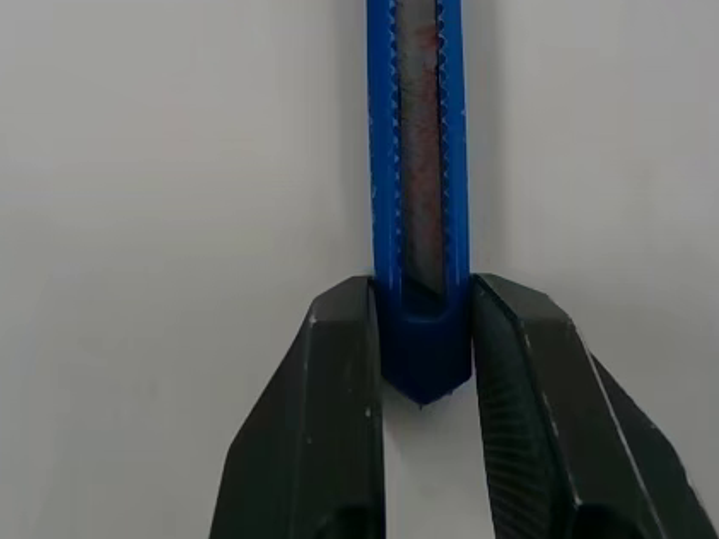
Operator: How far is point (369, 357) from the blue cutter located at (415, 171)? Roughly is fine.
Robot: 4 cm.
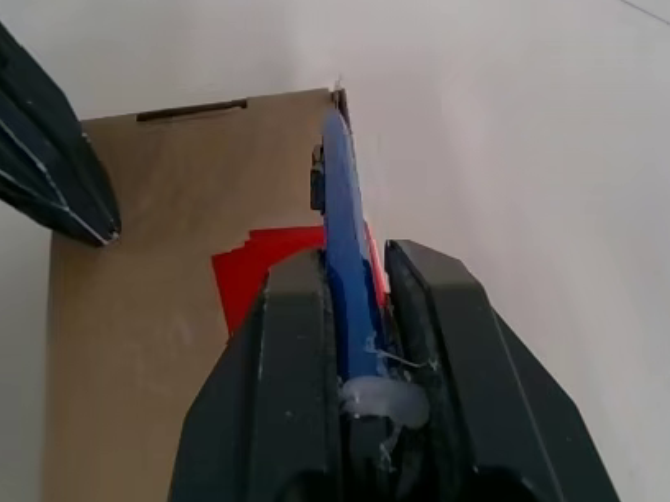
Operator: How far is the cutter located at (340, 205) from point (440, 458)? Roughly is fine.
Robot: 5 cm.
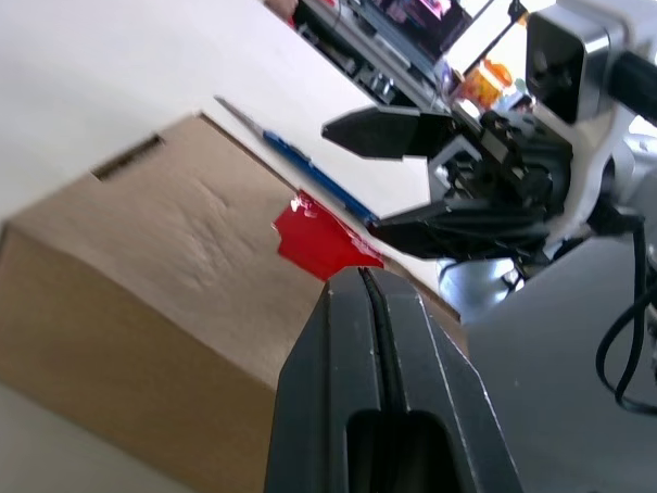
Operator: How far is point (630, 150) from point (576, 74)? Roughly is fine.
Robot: 7 cm.
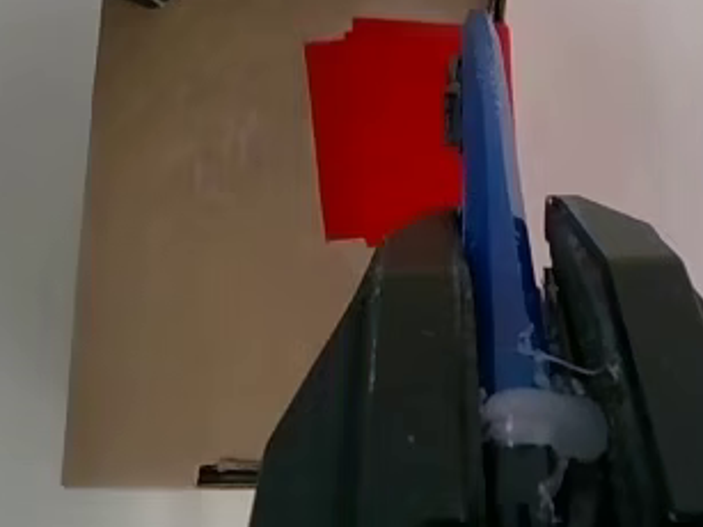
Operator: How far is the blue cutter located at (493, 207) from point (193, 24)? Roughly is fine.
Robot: 11 cm.
